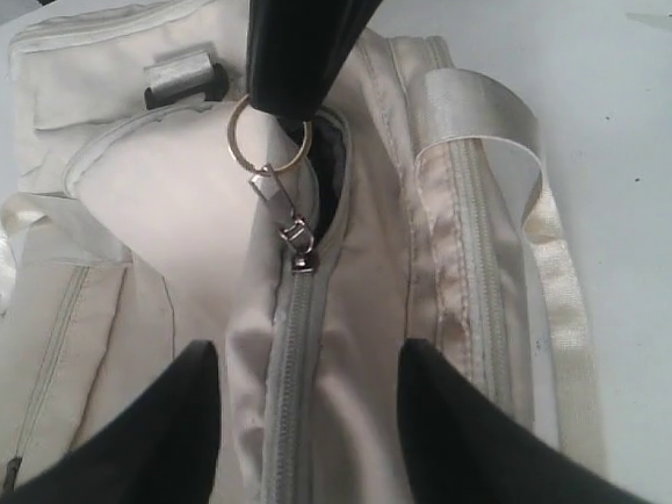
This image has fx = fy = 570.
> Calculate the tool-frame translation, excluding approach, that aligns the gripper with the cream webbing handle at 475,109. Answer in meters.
Right: 0.067 meters / up: 0.036 meters.
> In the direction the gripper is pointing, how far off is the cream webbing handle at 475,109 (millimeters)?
Around 126 millimeters.
